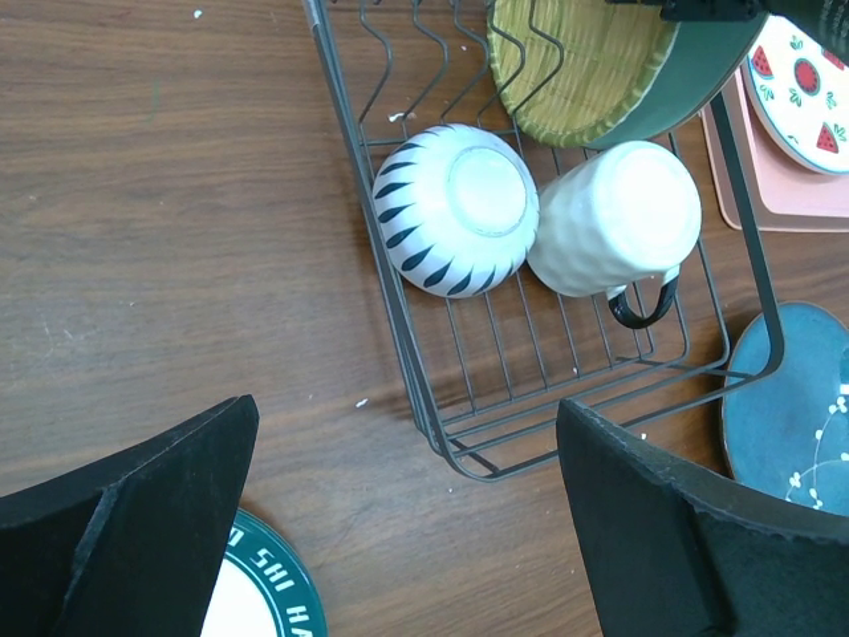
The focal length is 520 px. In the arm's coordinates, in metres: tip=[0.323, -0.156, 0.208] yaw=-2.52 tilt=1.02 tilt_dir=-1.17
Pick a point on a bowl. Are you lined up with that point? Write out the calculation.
Bowl: at (455, 191)
Where the gripper would land, going straight down: (310, 400)
Error right in the image ≈ 0.068 m
Error up in the image ≈ 0.120 m
Image right, in the arm's axes = (cos(yaw), sin(yaw)) = (cos(-2.52), sin(-2.52)) = (-0.813, -0.582)
Image up, in the arm's axes = (-sin(yaw), cos(yaw)) = (0.582, -0.813)
Move = error right · image right + error up · image up = 0.068 · (-0.813, -0.582) + 0.120 · (0.582, -0.813) = (0.015, -0.137) m
Target = tip + move = (0.323, -0.156) + (0.015, -0.137) = (0.338, -0.293) m
Length of the move = √(0.015² + (-0.137)²) = 0.138 m
Lined up (within 0.02 m)? 0.138 ≥ 0.02, so no
